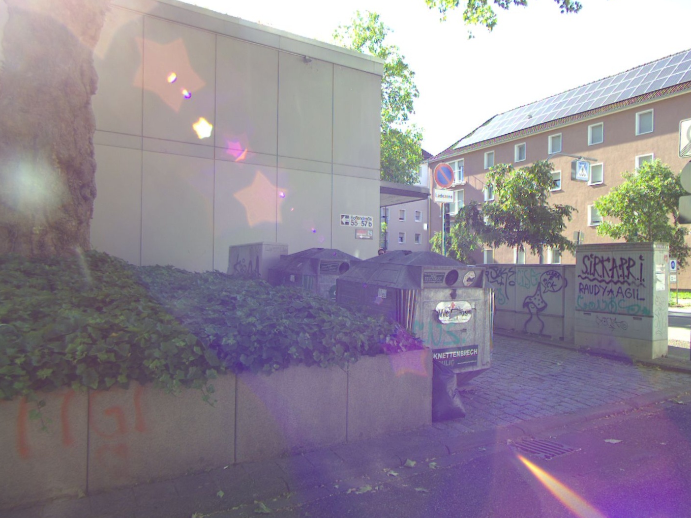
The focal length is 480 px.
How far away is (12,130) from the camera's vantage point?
19.5ft

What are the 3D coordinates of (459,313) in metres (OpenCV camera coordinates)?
(1.34, 0.61, 5.67)

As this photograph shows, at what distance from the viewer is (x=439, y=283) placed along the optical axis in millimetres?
5541

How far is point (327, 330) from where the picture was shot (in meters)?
4.20

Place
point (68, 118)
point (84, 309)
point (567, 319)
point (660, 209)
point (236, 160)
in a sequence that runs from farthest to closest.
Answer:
point (660, 209), point (236, 160), point (567, 319), point (68, 118), point (84, 309)

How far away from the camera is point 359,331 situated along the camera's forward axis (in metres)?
4.31

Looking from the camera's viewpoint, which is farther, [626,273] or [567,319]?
[567,319]

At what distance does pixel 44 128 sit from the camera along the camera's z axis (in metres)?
6.02

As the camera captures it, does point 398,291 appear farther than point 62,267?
No

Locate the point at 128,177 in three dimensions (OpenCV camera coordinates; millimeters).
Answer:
(-4905, -1775, 10980)

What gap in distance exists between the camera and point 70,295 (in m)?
4.47

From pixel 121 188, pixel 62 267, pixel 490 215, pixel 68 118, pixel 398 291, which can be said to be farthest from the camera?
pixel 490 215

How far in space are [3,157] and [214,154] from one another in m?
6.29

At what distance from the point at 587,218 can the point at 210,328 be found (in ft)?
120

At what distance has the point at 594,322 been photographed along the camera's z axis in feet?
28.7

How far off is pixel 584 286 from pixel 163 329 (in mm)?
7864

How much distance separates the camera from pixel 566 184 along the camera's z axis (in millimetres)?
36405

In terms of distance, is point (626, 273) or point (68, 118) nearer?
point (68, 118)

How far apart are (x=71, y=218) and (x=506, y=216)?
14345 mm

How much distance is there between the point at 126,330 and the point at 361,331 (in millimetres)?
1964

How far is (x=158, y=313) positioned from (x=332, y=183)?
996 centimetres

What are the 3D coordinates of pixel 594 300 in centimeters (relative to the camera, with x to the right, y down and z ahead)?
(454, 72, 877)

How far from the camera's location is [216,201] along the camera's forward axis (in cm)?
1202
